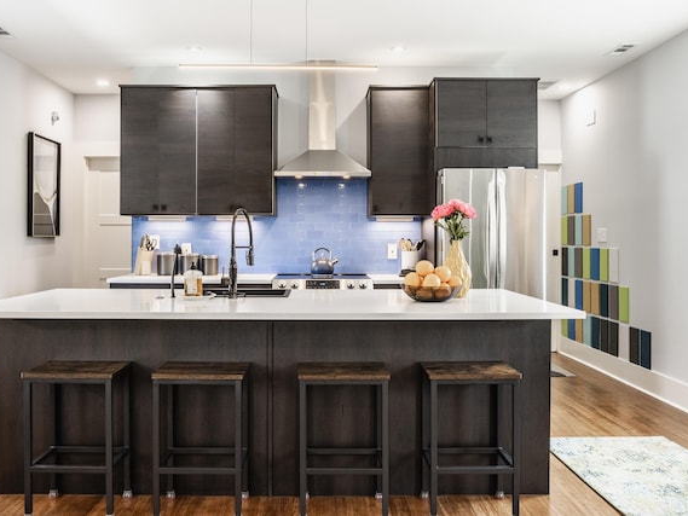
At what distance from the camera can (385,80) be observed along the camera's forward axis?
5.50 metres

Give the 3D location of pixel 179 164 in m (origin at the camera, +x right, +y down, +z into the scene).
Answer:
(-1.42, -0.81, 5.14)

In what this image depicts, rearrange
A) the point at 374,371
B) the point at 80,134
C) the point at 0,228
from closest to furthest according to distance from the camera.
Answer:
the point at 374,371
the point at 0,228
the point at 80,134

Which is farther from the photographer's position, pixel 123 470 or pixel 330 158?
pixel 330 158

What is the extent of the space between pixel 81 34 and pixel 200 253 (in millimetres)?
2058

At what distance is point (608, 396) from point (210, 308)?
3.52 m

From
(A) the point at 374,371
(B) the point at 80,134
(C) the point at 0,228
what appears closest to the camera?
(A) the point at 374,371

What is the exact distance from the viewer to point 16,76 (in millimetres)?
5081

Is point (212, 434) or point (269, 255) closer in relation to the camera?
point (212, 434)

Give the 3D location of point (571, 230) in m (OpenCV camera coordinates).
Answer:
(2.40, -0.29, 6.35)

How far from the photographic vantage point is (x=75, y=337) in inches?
112

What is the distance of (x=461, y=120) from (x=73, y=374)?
12.1 feet

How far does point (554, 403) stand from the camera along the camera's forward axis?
4575 mm

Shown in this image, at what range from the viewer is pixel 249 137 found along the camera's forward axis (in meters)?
5.12

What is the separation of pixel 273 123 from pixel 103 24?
4.99 ft

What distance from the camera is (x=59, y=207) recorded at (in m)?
5.82

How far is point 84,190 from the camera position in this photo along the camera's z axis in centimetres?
627

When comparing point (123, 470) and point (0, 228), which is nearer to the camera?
point (123, 470)

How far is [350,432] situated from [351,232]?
2925 mm

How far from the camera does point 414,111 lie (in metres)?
5.26

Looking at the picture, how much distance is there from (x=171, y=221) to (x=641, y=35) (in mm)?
4195

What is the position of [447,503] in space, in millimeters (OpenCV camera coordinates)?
(489, 1156, 2818)

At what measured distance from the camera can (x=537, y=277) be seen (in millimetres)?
4797
